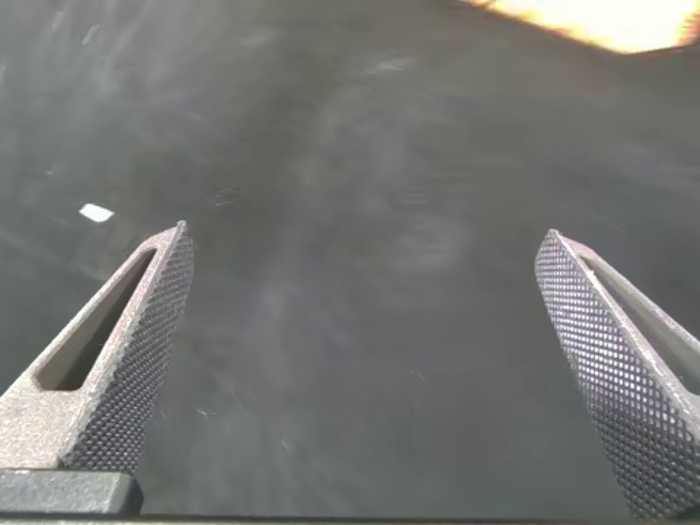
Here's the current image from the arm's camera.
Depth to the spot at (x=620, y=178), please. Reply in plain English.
The z-distance from the camera to the spot at (x=620, y=178) is 337 millimeters.
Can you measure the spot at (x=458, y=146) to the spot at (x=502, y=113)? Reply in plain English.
The spot at (x=458, y=146) and the spot at (x=502, y=113) are 41 millimeters apart.
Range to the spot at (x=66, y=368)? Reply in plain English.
The camera is separated from the spot at (x=66, y=368) by 87 millimeters.
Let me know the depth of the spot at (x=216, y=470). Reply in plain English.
The spot at (x=216, y=470) appears at a camera distance of 302 millimeters.
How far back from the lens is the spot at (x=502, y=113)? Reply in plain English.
The camera is separated from the spot at (x=502, y=113) by 349 millimeters.
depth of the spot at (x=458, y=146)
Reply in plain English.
The range from the camera to the spot at (x=458, y=146) is 344 millimeters.
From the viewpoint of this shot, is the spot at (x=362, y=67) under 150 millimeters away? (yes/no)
No
